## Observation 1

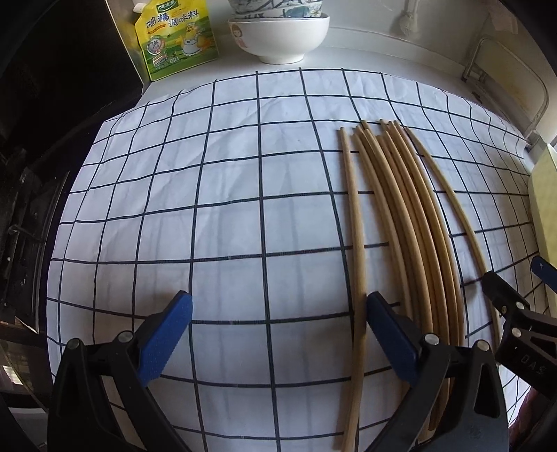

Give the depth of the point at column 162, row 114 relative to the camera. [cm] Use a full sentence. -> Measured from the camera, the point at column 162, row 114 is 18.6 cm away.
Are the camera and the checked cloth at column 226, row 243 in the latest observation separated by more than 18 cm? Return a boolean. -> False
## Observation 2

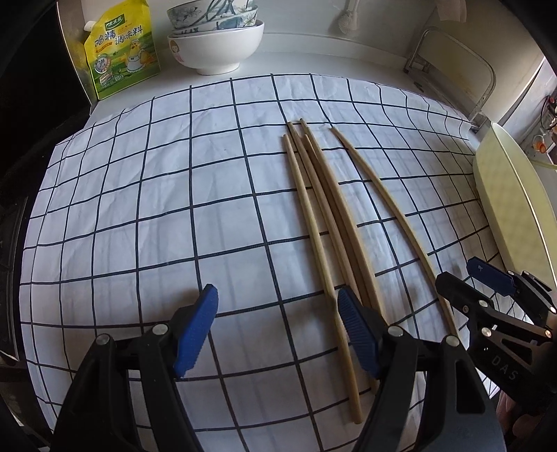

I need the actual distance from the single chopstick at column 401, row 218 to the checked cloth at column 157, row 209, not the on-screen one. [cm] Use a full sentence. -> The straight-line distance between the single chopstick at column 401, row 218 and the checked cloth at column 157, row 209 is 19.9 cm.
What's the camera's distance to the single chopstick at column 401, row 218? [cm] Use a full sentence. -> The depth of the single chopstick at column 401, row 218 is 15.9 cm.
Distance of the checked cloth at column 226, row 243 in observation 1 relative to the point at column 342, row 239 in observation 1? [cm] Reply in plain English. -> Straight-line distance, the point at column 342, row 239 in observation 1 to the checked cloth at column 226, row 243 in observation 1: 7.2 cm.
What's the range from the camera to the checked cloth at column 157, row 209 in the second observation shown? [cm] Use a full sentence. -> In camera coordinates, the checked cloth at column 157, row 209 in the second observation shown has a depth of 14.5 cm.
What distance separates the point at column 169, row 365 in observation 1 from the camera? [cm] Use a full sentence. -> From the lens, the point at column 169, row 365 in observation 1 is about 10.3 cm away.
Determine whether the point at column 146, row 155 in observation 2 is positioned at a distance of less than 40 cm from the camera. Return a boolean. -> True
